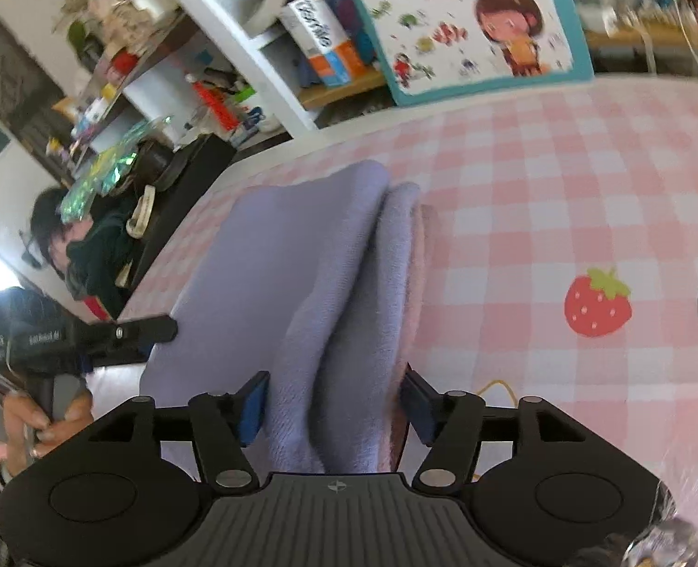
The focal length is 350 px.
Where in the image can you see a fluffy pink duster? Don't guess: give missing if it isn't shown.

missing

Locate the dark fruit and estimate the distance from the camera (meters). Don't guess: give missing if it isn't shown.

missing

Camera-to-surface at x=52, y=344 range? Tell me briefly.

That's 0.153 m.

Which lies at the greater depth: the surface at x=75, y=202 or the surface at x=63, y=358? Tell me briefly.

The surface at x=75, y=202 is the more distant one.

